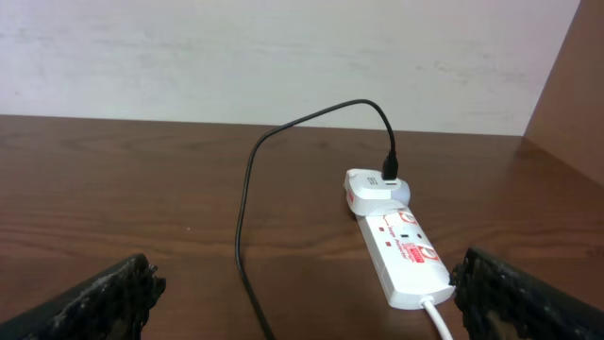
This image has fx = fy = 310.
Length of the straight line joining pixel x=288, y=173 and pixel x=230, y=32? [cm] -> 27.0 cm
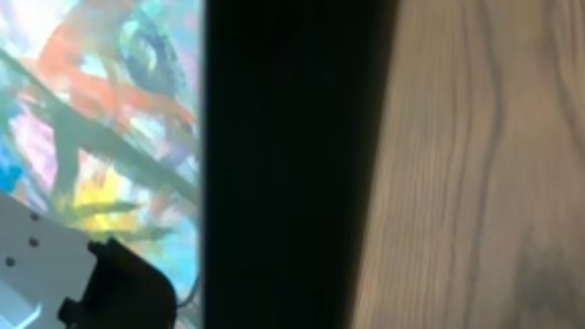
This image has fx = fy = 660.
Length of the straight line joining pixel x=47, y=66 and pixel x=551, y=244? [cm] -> 86.7 cm
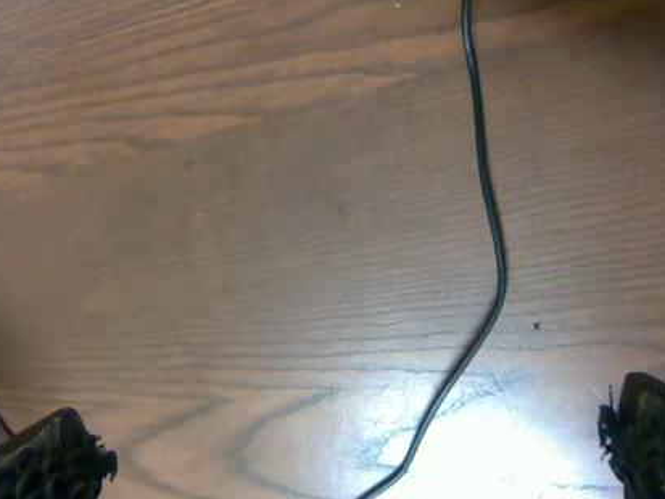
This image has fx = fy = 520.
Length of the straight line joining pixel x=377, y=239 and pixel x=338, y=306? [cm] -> 4.9 cm
